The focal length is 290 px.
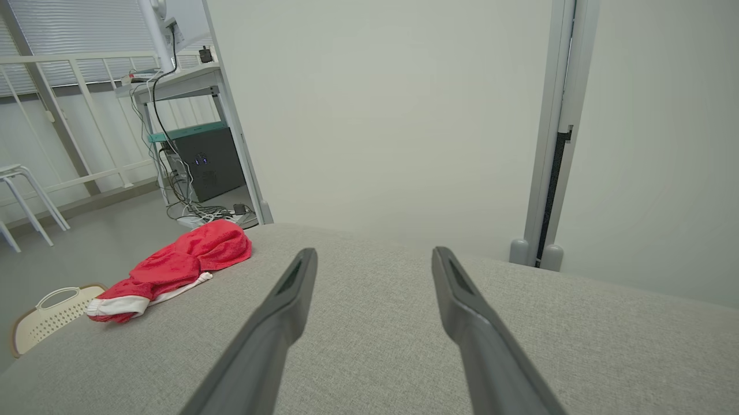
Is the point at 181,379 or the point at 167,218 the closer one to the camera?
the point at 181,379

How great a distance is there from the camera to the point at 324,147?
875mm

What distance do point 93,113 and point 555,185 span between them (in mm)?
3260

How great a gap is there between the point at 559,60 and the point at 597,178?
0.233 m

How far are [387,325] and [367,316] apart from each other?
0.027 meters

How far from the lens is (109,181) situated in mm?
2447

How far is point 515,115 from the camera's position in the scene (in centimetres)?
57.1

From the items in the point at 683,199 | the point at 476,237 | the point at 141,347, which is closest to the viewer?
the point at 141,347

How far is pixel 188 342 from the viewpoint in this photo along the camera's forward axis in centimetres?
31.1

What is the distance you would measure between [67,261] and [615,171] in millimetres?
2371

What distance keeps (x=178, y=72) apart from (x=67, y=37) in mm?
1904

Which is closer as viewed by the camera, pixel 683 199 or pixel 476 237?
pixel 683 199

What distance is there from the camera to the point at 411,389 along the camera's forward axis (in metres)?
0.229

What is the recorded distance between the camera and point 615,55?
450 millimetres

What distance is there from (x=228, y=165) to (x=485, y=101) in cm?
220.7

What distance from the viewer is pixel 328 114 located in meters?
0.815

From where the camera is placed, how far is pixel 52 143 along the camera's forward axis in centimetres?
210.6

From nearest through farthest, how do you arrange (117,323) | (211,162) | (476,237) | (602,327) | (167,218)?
(602,327), (117,323), (476,237), (167,218), (211,162)

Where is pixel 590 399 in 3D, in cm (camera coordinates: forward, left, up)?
(20.5, -16.5, -12.6)

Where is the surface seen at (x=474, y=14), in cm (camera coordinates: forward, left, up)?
(53.2, -20.0, 41.4)

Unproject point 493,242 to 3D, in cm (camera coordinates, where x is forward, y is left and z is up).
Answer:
(71.6, -31.3, -2.9)

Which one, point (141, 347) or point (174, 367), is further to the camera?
point (141, 347)

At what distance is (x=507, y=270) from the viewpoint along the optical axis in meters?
0.381
